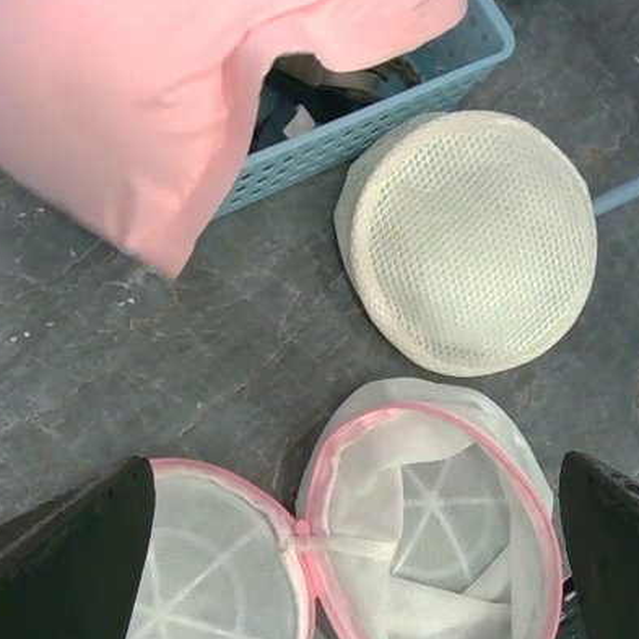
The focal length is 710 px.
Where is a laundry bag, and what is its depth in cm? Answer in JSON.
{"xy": [464, 218], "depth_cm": 43.4}
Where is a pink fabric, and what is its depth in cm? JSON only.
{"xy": [95, 85], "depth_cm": 28.9}
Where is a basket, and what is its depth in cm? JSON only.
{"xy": [348, 130], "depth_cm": 42.5}
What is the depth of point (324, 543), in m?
0.385
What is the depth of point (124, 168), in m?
0.306
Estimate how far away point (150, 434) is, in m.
0.403
